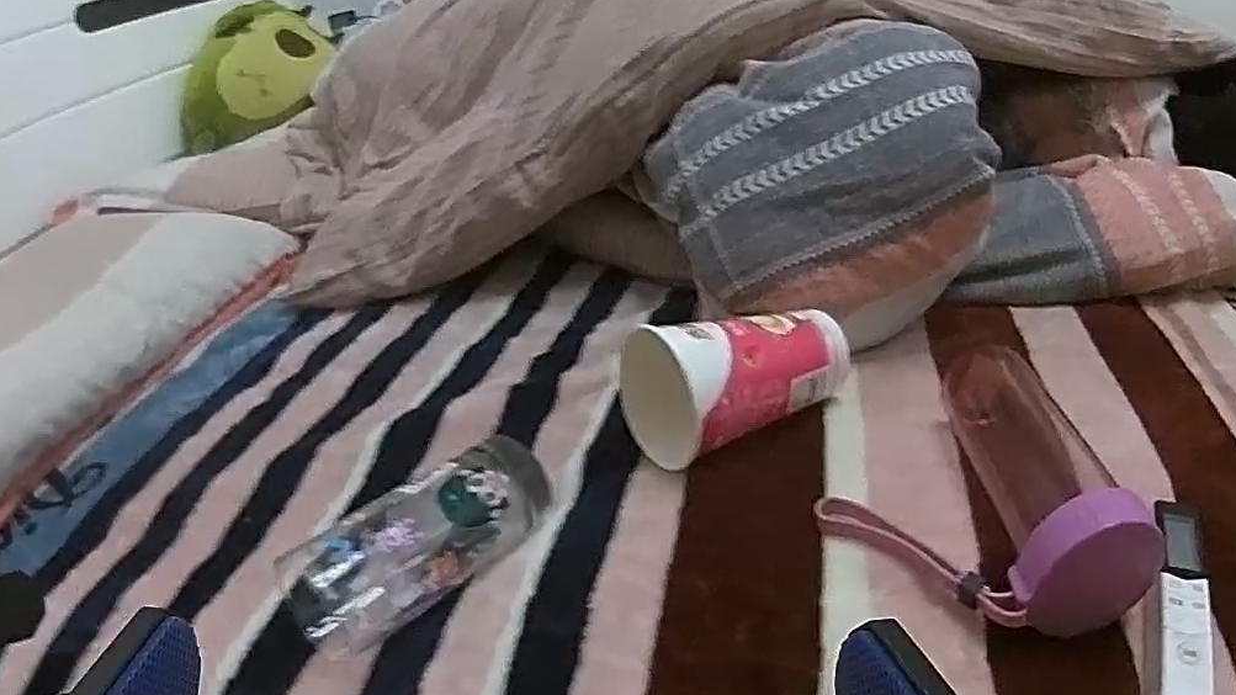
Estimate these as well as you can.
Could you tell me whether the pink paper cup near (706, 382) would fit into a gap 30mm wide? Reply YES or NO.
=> NO
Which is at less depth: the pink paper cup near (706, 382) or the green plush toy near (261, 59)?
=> the pink paper cup
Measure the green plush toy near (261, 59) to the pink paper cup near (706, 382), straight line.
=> approx. 1142mm
